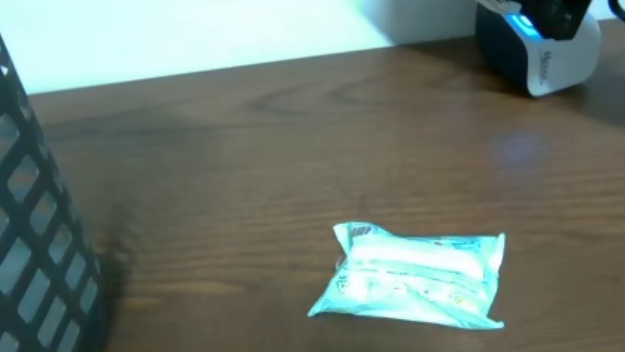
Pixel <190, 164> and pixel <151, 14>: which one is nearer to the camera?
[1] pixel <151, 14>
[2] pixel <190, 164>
2
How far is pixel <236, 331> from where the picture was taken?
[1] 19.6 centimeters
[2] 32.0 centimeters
2
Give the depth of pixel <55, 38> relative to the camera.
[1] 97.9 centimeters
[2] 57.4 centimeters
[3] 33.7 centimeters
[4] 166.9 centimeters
2
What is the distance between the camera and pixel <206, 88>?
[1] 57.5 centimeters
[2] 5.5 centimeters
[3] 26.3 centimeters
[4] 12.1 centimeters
1
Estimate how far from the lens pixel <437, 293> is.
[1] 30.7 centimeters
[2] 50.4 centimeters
1
